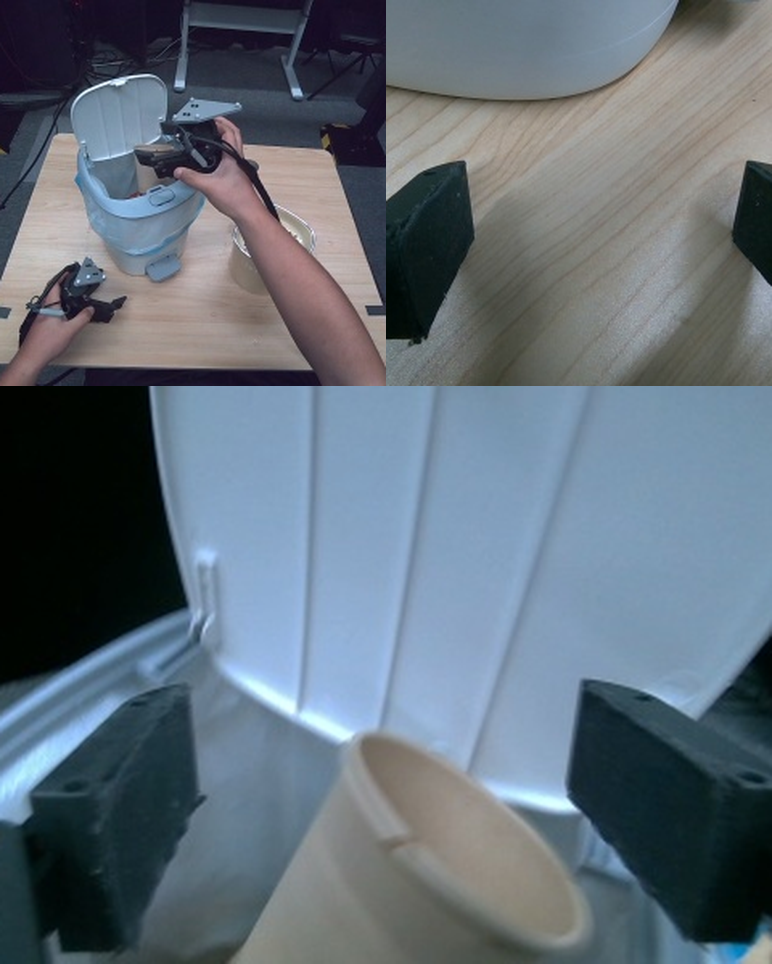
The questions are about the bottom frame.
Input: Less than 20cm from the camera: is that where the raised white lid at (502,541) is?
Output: yes
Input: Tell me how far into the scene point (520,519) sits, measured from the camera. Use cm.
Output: It's about 13.2cm away.
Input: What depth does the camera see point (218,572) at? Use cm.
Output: Around 18.1cm.
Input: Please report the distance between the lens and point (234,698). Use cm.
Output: About 21.5cm from the camera.
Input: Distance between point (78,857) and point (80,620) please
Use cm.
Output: Roughly 132.3cm in a straight line.
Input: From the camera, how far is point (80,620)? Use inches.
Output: The camera is 46.7in from point (80,620).
